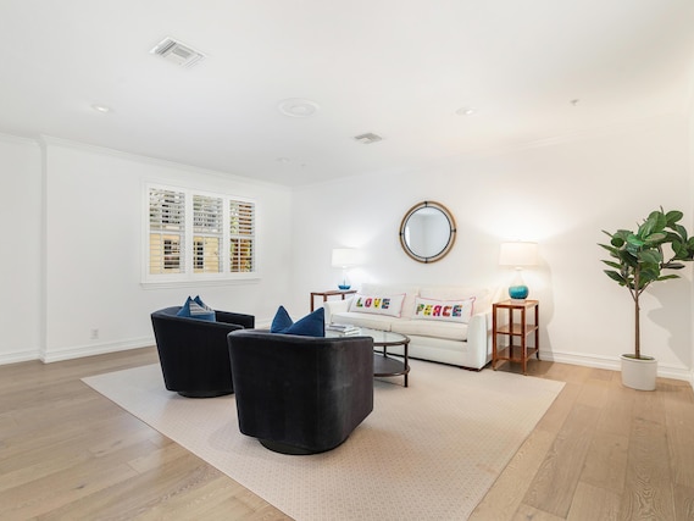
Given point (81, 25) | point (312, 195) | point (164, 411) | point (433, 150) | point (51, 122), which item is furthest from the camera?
point (312, 195)

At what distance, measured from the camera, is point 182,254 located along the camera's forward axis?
567cm

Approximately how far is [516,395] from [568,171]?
102 inches

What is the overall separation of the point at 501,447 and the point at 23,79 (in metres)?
4.36

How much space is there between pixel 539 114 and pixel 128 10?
342 centimetres

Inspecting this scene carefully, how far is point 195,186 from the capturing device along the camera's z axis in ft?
19.0

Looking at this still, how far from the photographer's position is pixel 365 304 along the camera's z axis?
17.3ft

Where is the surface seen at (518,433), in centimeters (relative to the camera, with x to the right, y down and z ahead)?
(117, 117, 265)

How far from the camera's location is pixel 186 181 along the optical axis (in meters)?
5.68

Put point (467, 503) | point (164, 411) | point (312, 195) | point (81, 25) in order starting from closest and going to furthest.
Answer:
point (467, 503) < point (81, 25) < point (164, 411) < point (312, 195)

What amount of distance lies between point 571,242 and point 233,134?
392 cm

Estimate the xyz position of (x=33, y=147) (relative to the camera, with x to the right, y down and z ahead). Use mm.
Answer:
(-3682, -1331, 4517)

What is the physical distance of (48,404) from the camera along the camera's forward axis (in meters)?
3.14

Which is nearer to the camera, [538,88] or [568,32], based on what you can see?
[568,32]

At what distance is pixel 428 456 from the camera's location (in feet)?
7.62

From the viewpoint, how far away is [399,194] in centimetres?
581

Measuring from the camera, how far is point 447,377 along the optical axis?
3884 mm

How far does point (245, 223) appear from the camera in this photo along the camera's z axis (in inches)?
258

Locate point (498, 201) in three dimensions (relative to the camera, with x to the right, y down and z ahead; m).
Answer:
(1.89, -0.73, 4.88)

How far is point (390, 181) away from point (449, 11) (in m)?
3.71

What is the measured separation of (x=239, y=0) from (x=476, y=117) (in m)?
2.48

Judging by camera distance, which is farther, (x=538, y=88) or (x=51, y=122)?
(x=51, y=122)

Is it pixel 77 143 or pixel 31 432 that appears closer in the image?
pixel 31 432
